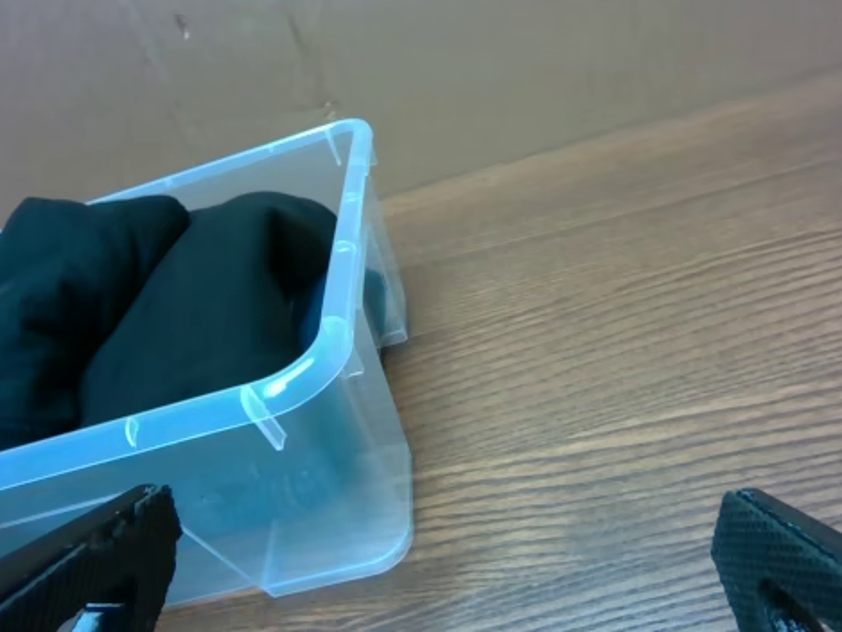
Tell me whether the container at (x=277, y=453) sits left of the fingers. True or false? True.
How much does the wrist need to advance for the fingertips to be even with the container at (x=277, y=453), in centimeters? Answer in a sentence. Looking down the gripper's axis, the fingertips are behind the container at (x=277, y=453) by 9.1 centimetres.
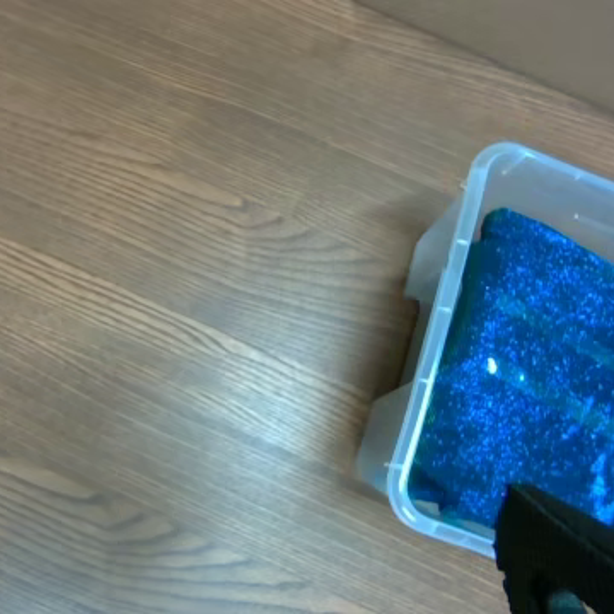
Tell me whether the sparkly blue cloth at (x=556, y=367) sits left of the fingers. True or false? False.
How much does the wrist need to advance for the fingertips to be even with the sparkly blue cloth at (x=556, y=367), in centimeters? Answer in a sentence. Looking down the gripper's axis, the fingertips are behind the sparkly blue cloth at (x=556, y=367) by 24.4 centimetres.
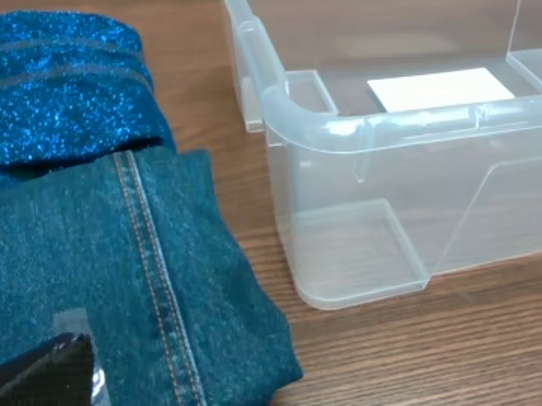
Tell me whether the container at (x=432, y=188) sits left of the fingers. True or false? False.
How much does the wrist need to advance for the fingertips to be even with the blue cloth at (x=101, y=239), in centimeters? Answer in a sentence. Looking down the gripper's axis, the fingertips are behind the blue cloth at (x=101, y=239) by 10.8 centimetres.
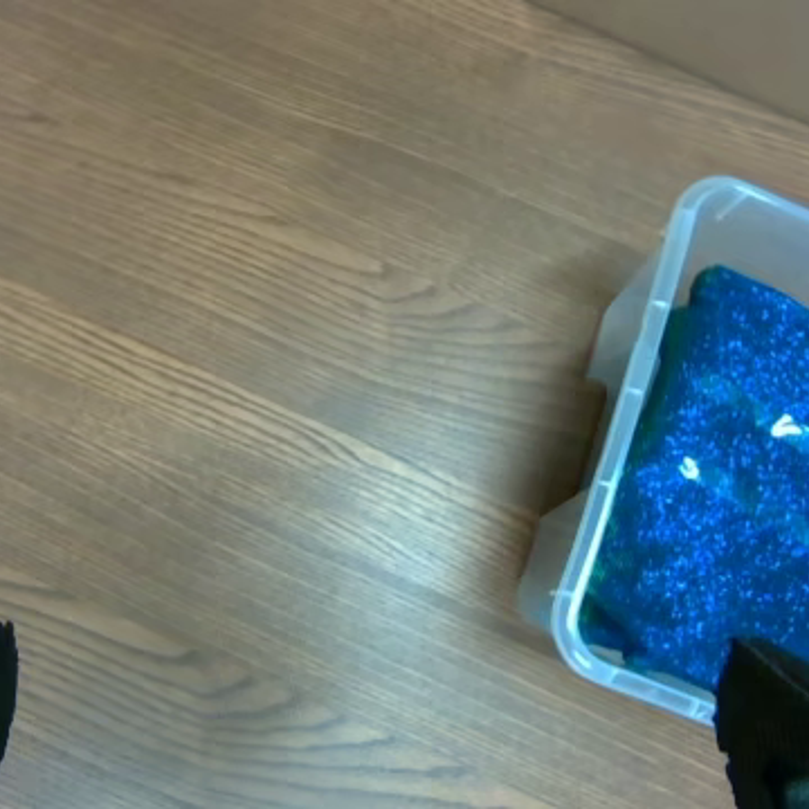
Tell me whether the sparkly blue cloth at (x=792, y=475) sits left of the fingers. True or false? False.
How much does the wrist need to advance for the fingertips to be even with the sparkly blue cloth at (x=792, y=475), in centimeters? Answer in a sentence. Looking down the gripper's axis, the fingertips are behind the sparkly blue cloth at (x=792, y=475) by 24.7 centimetres.
